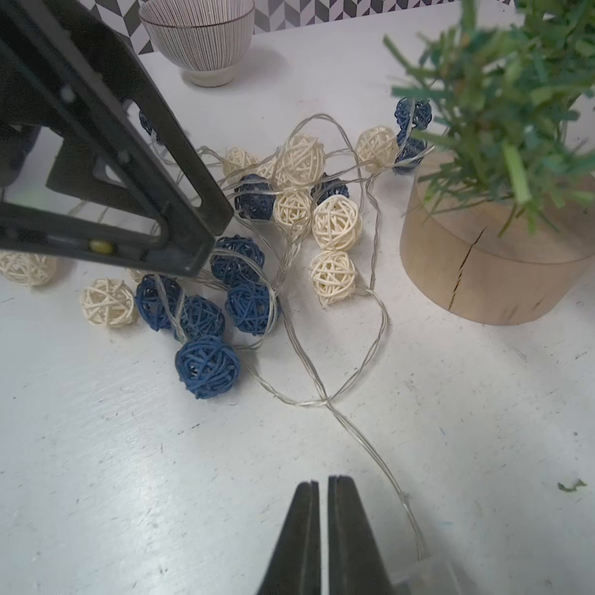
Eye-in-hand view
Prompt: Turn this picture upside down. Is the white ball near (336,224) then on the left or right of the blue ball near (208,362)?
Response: left

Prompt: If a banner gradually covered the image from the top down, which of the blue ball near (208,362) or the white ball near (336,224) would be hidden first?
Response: the white ball

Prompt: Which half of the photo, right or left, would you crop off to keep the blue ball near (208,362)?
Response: right

